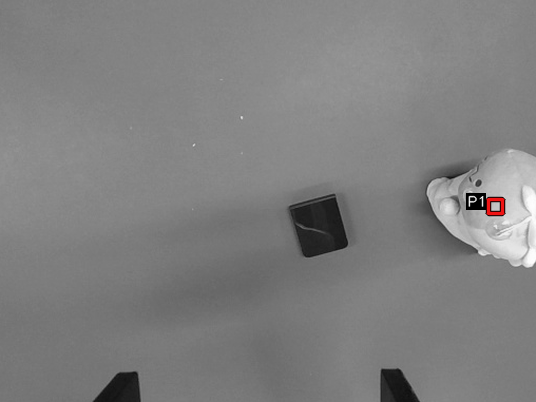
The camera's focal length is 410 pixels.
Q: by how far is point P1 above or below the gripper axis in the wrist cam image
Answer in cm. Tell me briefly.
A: 5.3 centimeters up in the tool frame.
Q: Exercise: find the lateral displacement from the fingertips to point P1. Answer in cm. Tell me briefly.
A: About 23.4 centimeters to the right, I think.
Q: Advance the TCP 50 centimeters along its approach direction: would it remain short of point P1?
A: no
